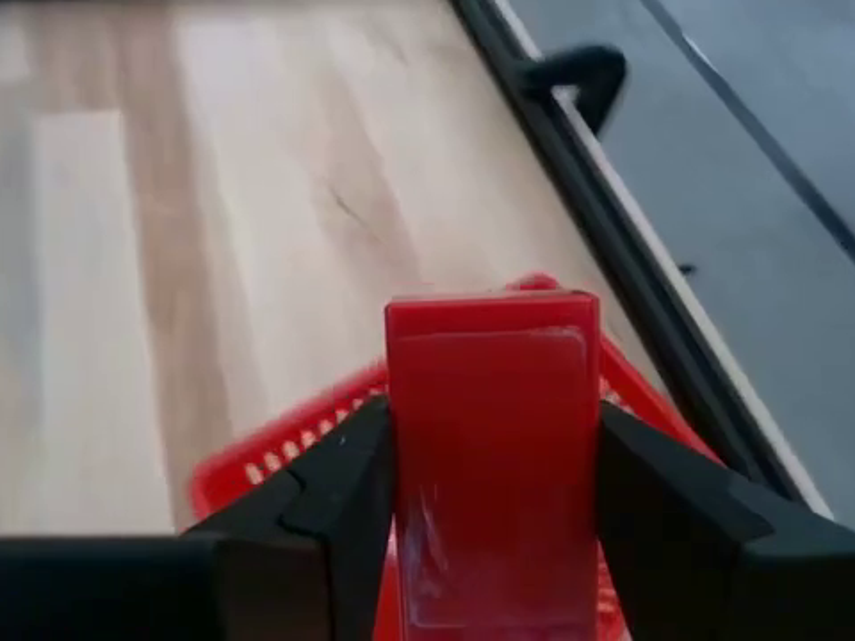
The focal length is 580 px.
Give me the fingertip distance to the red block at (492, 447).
15 mm
